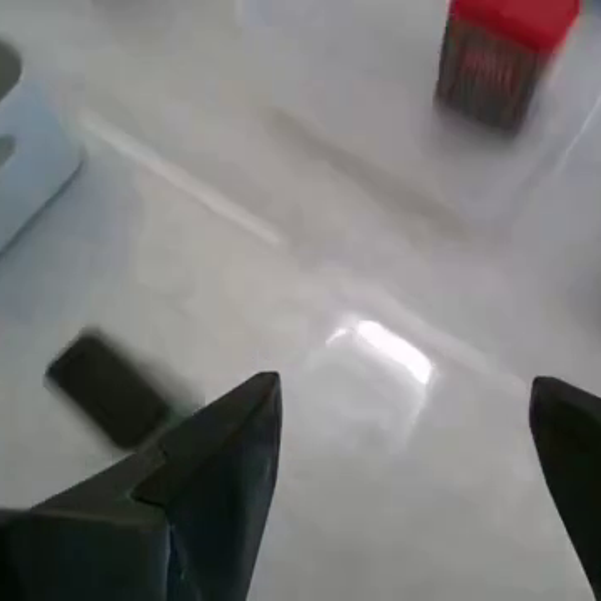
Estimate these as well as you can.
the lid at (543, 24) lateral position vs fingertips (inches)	right: 3.4
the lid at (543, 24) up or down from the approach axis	up
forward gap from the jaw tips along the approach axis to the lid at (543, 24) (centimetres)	22.2
